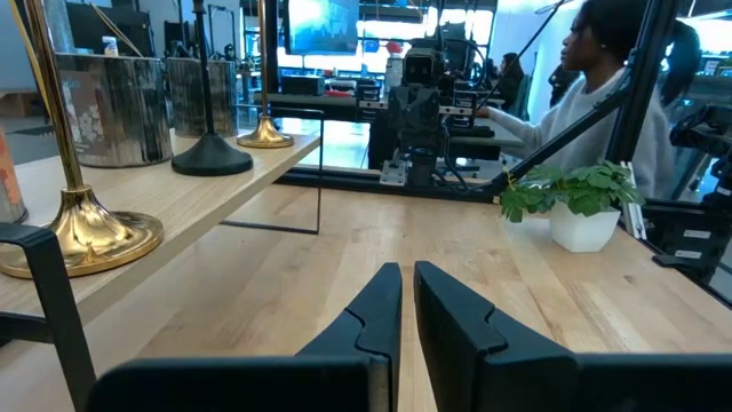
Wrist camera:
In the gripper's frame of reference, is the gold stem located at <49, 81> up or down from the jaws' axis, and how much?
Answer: up by 5.3 centimeters
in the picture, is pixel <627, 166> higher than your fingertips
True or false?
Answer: true
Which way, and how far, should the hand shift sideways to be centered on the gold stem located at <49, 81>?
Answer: left by 14.6 centimeters
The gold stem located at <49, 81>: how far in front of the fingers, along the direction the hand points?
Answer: 6.8 centimeters
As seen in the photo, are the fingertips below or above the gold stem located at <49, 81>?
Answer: below
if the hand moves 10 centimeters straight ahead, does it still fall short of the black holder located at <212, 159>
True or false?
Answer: true
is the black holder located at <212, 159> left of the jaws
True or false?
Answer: true
